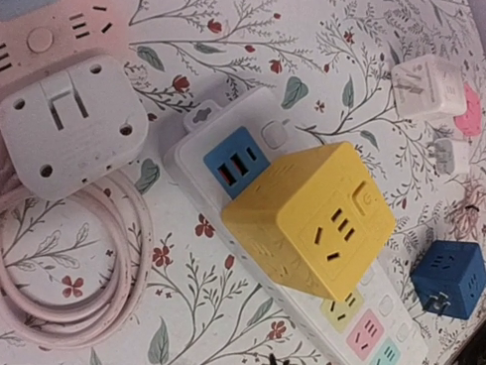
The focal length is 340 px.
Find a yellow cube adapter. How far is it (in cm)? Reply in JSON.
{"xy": [311, 221], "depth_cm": 14.7}
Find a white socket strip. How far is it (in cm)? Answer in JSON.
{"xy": [194, 146], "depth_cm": 17.8}
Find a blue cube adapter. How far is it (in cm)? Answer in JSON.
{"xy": [450, 279], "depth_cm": 29.1}
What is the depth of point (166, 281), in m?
0.198
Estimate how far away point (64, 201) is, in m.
0.166
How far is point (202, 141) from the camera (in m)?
0.181
